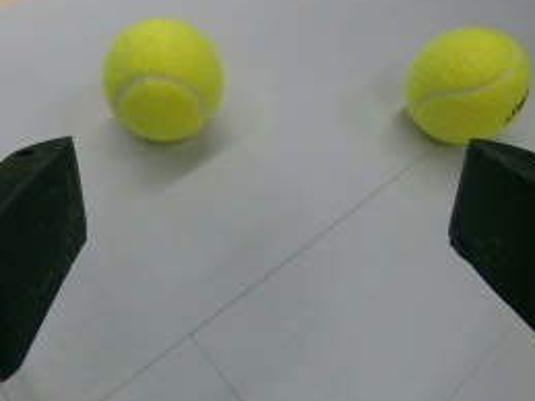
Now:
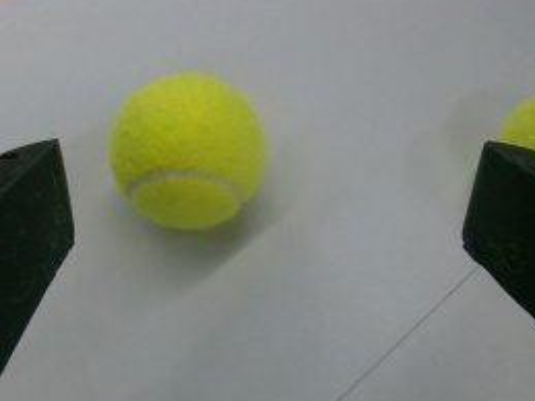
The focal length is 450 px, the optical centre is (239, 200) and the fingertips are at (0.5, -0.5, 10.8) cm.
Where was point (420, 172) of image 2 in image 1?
[350, 114]
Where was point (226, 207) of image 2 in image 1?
[192, 111]
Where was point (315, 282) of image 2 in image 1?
[267, 184]
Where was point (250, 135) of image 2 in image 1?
[211, 57]
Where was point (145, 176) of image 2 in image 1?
[129, 81]
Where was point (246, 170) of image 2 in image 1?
[207, 81]
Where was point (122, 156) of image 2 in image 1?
[112, 69]
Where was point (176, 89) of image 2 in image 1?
[154, 23]
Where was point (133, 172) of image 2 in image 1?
[120, 79]
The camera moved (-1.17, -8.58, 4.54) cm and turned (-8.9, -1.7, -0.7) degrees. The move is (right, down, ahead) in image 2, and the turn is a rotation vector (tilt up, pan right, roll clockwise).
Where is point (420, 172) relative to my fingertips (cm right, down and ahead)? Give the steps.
Same point in image 1: (350, 114)
Lens distortion: small
Corrected for the turn = (350, 114) rotated by (8.9, 1.7, 0.7) degrees = (371, 39)
Shift in y = 39 - 172 = -133 px
Pixels from centre = 39 - 200 = -161 px
Depth = (focal length × move down - pixels from centre × move ahead) / shift = (450 × (-8.58) - (-161) × 4.54) / (-133) = (-3861 - (-730.94)) / (-133) = -3130.06 / (-133) = 23.5 cm
Right of the camera = (x - centre x) × depth / focal length = (420 - 239) × 23.5 / 450 = 9.5 cm
Down from the camera = (y - centre y) × depth / focal length = (172 - 200) × 23.5 / 450 = -1.5 cm
Offset = (right, down, depth) - fingertips = (9.5, -1.5, 23.5) - (0.5, -0.5, 10.8) = (9.0, -1.0, 12.7) cm
Between the fingers? no
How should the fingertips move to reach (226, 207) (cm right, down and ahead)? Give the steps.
Same point in image 1: (192, 111)
Lens distortion: small
Corrected for the turn = (192, 111) rotated by (8.9, 1.7, 0.7) degrees = (205, 35)
Shift in y = 35 - 207 = -172 px
Pixels from centre = 35 - 200 = -165 px
Depth = (focal length × move down - pixels from centre × move ahead) / shift = (450 × (-8.58) - (-165) × 4.54) / (-172) = (-3861 - (-749.1)) / (-172) = -3111.9 / (-172) = 18.1 cm
Right of the camera = (x - centre x) × depth / focal length = (226 - 239) × 18.1 / 450 = -0.5 cm
Down from the camera = (y - centre y) × depth / focal length = (207 - 200) × 18.1 / 450 = 0.3 cm
Offset = (right, down, depth) - fingertips = (-0.5, 0.3, 18.1) - (0.5, -0.5, 10.8) = (-1.0, 0.8, 7.3) cm
Between the fingers? no
